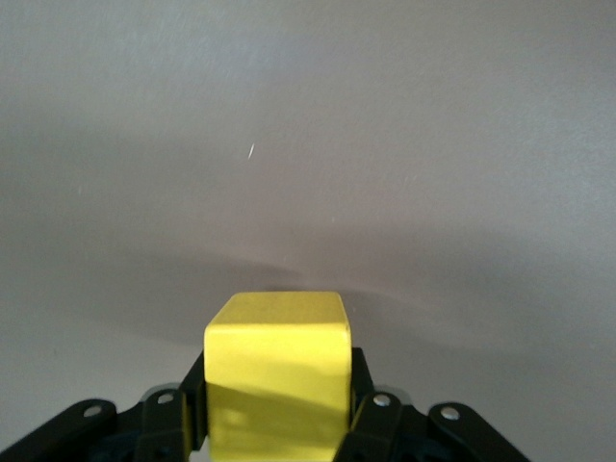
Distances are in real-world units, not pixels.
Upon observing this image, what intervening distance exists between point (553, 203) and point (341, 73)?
0.125 meters

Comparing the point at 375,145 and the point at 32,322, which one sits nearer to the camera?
the point at 375,145

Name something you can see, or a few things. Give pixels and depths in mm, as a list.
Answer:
- yellow block (277, 371): 125 mm

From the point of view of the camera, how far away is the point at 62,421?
0.103 metres

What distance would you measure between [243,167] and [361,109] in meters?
0.066

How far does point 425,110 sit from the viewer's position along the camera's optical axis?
0.181 meters

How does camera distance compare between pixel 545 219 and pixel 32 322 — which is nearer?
pixel 545 219

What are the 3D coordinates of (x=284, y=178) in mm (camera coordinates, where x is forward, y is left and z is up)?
(192, 13, 28)

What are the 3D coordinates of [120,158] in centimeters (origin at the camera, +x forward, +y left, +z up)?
(19.5, 10.0, 3.9)

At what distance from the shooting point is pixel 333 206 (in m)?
0.194

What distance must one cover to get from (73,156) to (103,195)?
0.025 metres

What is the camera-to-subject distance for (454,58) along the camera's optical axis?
0.175 meters

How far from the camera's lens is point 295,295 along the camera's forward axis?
0.171m

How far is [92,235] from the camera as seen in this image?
20.6 centimetres

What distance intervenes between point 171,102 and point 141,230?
2.76 inches

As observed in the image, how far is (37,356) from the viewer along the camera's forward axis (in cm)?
22.5

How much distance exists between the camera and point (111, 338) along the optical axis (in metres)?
0.219
